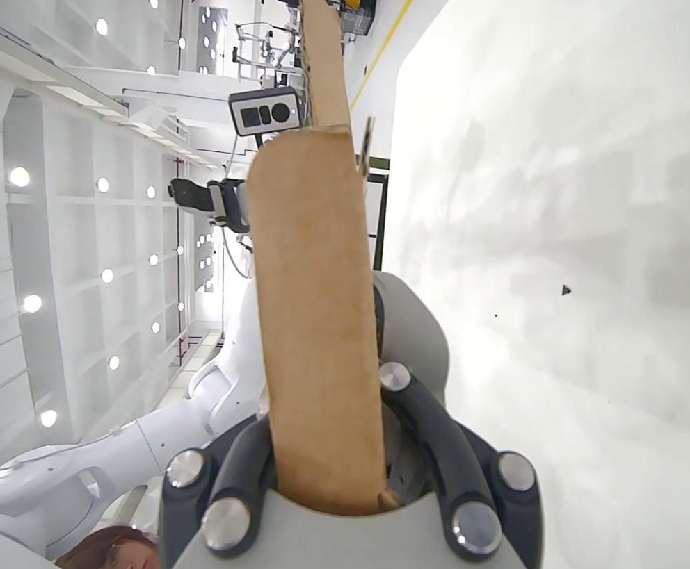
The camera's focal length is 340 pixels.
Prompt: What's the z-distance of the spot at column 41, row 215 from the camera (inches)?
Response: 159.3 in

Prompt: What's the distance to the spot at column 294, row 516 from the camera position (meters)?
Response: 0.059 m

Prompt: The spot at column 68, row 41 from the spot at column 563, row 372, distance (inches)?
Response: 237.6 in

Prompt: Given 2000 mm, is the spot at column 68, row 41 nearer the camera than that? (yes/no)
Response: No

